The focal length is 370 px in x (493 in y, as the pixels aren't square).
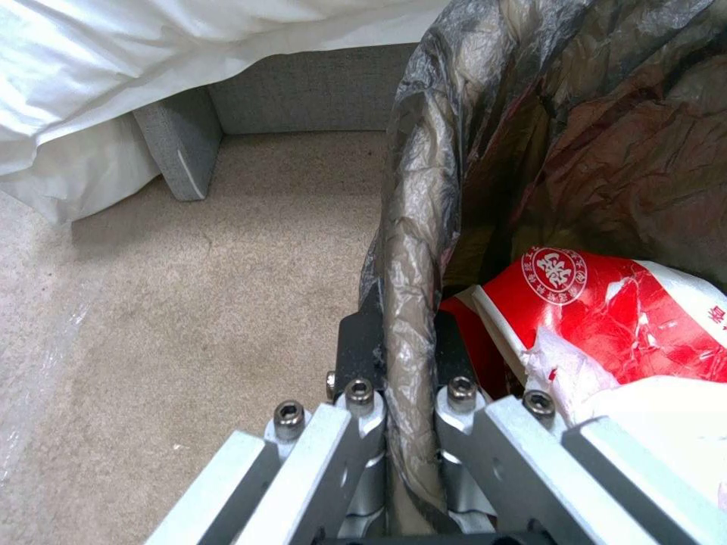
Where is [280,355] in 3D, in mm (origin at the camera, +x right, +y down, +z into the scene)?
(-111, 82, 509)

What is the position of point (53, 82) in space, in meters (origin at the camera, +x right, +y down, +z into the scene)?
(-0.382, -0.181, 0.452)

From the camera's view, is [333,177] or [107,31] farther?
[333,177]

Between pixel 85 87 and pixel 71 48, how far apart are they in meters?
0.04

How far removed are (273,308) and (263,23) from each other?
283mm

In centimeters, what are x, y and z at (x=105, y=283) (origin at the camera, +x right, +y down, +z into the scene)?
(-41.4, 0.8, 59.3)

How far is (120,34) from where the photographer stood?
442mm

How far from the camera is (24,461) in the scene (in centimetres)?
46.8

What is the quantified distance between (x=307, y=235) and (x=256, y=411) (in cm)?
22.8

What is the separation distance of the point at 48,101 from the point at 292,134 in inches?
14.77

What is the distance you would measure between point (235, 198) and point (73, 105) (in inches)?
9.64

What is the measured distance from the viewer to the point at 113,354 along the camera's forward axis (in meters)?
0.53

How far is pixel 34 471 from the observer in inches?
18.14

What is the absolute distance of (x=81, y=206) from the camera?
0.63m

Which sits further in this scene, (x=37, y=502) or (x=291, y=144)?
(x=291, y=144)

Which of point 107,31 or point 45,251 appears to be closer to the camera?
point 107,31

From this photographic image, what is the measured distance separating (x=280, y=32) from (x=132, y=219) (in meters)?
0.40

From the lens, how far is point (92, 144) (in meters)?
0.56

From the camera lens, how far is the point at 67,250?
2.076 feet

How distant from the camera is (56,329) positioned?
0.56 m

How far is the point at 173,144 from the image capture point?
58.1 cm
